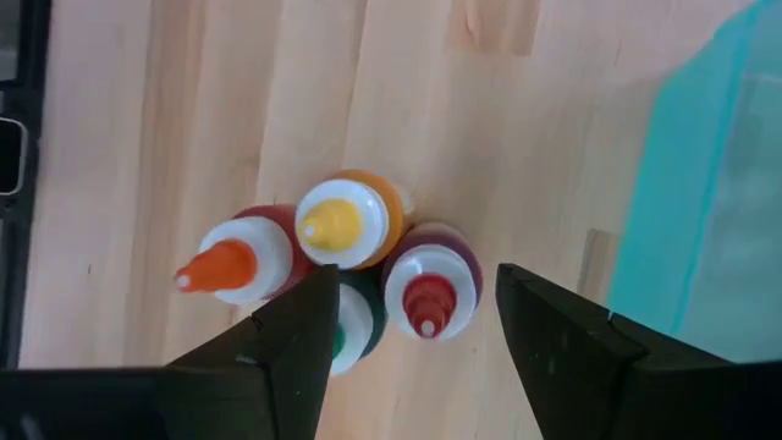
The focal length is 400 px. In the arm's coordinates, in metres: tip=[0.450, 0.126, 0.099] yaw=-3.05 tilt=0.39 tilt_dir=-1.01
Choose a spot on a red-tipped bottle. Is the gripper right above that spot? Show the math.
Red-tipped bottle: pixel (430, 284)
Where the gripper would land: (427, 283)
Gap right in the image ≈ 0.001 m
Gap up in the image ≈ 0.000 m
Image right, in the arm's axes = (cos(yaw), sin(yaw)) = (cos(-3.05), sin(-3.05)) = (-0.996, -0.091)
Image up, in the arm's axes = (-sin(yaw), cos(yaw)) = (0.091, -0.996)
Move = gap right × image right + gap up × image up = 0.001 × (-0.996, -0.091) + 0.000 × (0.091, -0.996) = (-0.001, 0.000) m
New position = tip + move = (0.450, 0.126) + (-0.001, 0.000) = (0.449, 0.126) m
Length of the move = √((-0.001)² + 0.000²) = 0.001 m
Lined up (within 0.02 m)? 0.001 < 0.02, so yes
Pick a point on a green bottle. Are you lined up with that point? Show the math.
Green bottle: pixel (352, 324)
Where the gripper would land: (427, 283)
Gap right in the image ≈ -0.023 m
Gap up in the image ≈ -0.014 m
Image right, in the arm's axes = (cos(yaw), sin(yaw)) = (cos(-3.05), sin(-3.05)) = (-0.996, -0.091)
Image up, in the arm's axes = (-sin(yaw), cos(yaw)) = (0.091, -0.996)
Move = gap right × image right + gap up × image up = -0.023 × (-0.996, -0.091) + (-0.014) × (0.091, -0.996) = (0.022, 0.016) m
New position = tip + move = (0.450, 0.126) + (0.022, 0.016) = (0.472, 0.142) m
Length of the move = √(0.022² + 0.016²) = 0.027 m
Lined up (within 0.02 m)? 0.027 ≥ 0.02, so no
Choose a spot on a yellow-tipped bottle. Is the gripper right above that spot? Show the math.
Yellow-tipped bottle: pixel (343, 220)
Where the gripper would land: (427, 283)
Gap right in the image ≈ -0.024 m
Gap up in the image ≈ 0.017 m
Image right, in the arm's axes = (cos(yaw), sin(yaw)) = (cos(-3.05), sin(-3.05)) = (-0.996, -0.091)
Image up, in the arm's axes = (-sin(yaw), cos(yaw)) = (0.091, -0.996)
Move = gap right × image right + gap up × image up = -0.024 × (-0.996, -0.091) + 0.017 × (0.091, -0.996) = (0.025, -0.015) m
New position = tip + move = (0.450, 0.126) + (0.025, -0.015) = (0.475, 0.111) m
Length of the move = √(0.025² + (-0.015)²) = 0.029 m
Lined up (within 0.02 m)? 0.029 ≥ 0.02, so no
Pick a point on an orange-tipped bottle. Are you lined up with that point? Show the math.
Orange-tipped bottle: pixel (232, 264)
Where the gripper would land: (427, 283)
Gap right in the image ≈ -0.056 m
Gap up in the image ≈ 0.004 m
Image right, in the arm's axes = (cos(yaw), sin(yaw)) = (cos(-3.05), sin(-3.05)) = (-0.996, -0.091)
Image up, in the arm's axes = (-sin(yaw), cos(yaw)) = (0.091, -0.996)
Move = gap right × image right + gap up × image up = -0.056 × (-0.996, -0.091) + 0.004 × (0.091, -0.996) = (0.056, 0.001) m
New position = tip + move = (0.450, 0.126) + (0.056, 0.001) = (0.506, 0.127) m
Length of the move = √(0.056² + 0.001²) = 0.056 m
Lined up (within 0.02 m)? 0.056 ≥ 0.02, so no
